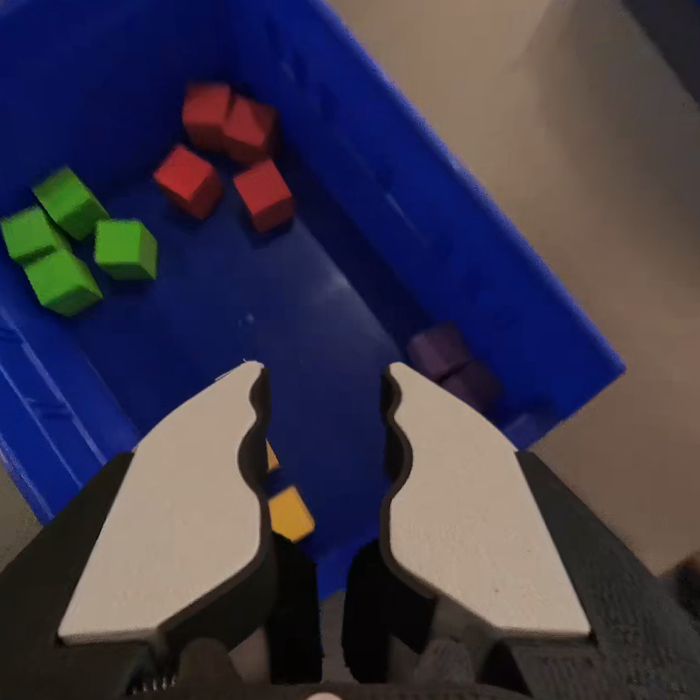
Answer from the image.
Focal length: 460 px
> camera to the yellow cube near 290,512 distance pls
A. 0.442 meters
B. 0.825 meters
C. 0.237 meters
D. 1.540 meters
C
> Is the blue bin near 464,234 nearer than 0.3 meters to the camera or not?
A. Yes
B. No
A
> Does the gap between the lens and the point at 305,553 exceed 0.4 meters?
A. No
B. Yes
A
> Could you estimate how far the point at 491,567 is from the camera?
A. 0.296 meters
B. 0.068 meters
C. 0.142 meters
B
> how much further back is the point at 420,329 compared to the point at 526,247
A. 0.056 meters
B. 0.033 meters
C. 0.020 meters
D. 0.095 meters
D
